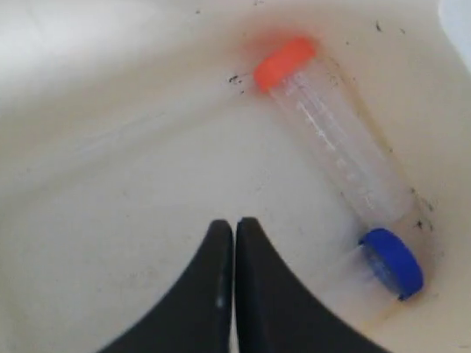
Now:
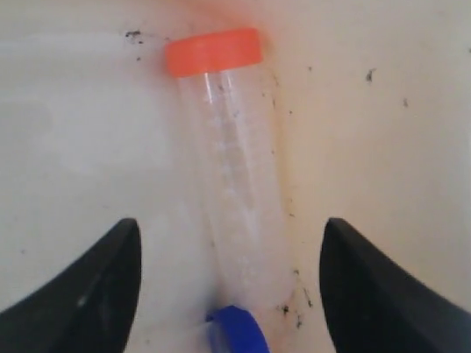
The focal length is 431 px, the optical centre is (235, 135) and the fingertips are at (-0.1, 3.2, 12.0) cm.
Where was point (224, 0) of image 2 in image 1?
[278, 31]
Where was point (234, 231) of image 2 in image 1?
[347, 172]
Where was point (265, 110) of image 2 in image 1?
[336, 86]
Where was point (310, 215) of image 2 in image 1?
[404, 144]
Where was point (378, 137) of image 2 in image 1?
[405, 63]
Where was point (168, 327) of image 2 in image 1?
[331, 255]
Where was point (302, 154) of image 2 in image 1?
[374, 103]
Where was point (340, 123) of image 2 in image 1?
[383, 67]
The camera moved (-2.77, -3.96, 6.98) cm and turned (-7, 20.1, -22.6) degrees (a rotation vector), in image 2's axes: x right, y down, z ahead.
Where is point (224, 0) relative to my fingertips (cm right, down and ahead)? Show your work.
In image 1: (278, 31)
Lens distortion: small
Without the rotation = (278, 31) rotated by (7, -20.1, 22.6) degrees = (177, -32)
Disparity in x = 177 - 224 = -47 px
Pixels from centre = 177 - 235 = -58 px
Depth = (focal length · move right - pixels from centre · move ahead) / disparity = (431 · (-2.77) - (-58) · 6.98) / (-47) = (-1193.87 - (-404.84)) / (-47) = -789.03 / (-47) = 16.8 cm
Right of the camera = (x - centre x) · depth / focal length = (224 - 235) · 16.8 / 431 = -0.4 cm
Down from the camera = (y - centre y) · depth / focal length = (0 - 135) · 16.8 / 431 = -5.3 cm
From the fingertips = (right, down, depth) - fingertips = (-0.4, -5.3, 16.8) - (-0.1, 3.2, 12.0) = (-0.3, -8.5, 4.8) cm
Would the fingertips close on that exact spot? no
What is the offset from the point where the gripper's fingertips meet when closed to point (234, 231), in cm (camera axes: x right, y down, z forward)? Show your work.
In image 1: (347, 172)
Lens distortion: small
Without the rotation = (347, 172) rotated by (7, -20.1, 22.6) degrees = (185, 130)
Disparity in y = 130 - 231 = -101 px
Pixels from centre = 130 - 135 = -5 px
Depth = (focal length · move down - pixels from centre · move ahead) / disparity = (431 · (-3.96) - (-5) · 6.98) / (-101) = (-1706.76 - (-34.9)) / (-101) = -1671.86 / (-101) = 16.6 cm
Right of the camera = (x - centre x) · depth / focal length = (234 - 235) · 16.6 / 431 = 0.0 cm
Down from the camera = (y - centre y) · depth / focal length = (231 - 135) · 16.6 / 431 = 3.7 cm
From the fingertips = (right, down, depth) - fingertips = (0.0, 3.7, 16.6) - (-0.1, 3.2, 12.0) = (0.1, 0.5, 4.6) cm
Would the fingertips close on that exact spot? no
